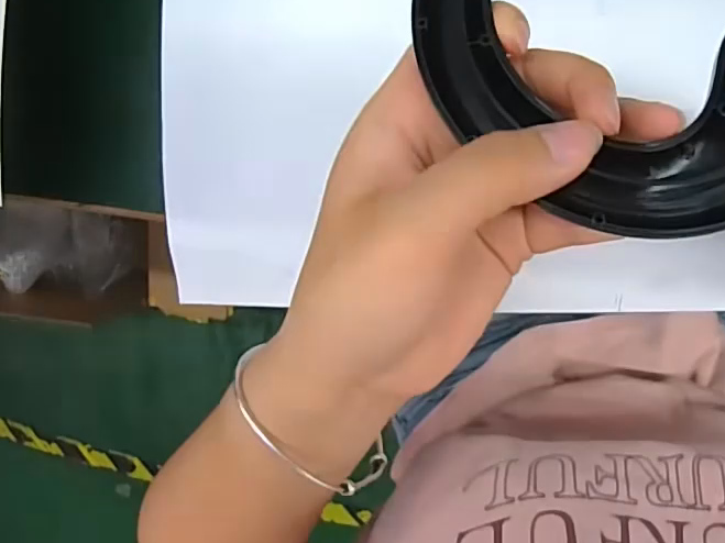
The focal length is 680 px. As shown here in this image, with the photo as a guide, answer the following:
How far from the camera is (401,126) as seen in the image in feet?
0.611

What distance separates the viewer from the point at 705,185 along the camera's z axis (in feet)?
0.538

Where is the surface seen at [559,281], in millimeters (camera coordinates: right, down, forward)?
(97, 5, 325)

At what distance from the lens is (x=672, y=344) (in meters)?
0.367

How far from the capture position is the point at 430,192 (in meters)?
0.168

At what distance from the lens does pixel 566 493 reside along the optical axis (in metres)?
0.230

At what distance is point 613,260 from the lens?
32.3cm

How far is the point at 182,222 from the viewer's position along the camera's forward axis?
35.2 centimetres

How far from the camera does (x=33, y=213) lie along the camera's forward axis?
904mm

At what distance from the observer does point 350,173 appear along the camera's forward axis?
0.622 feet
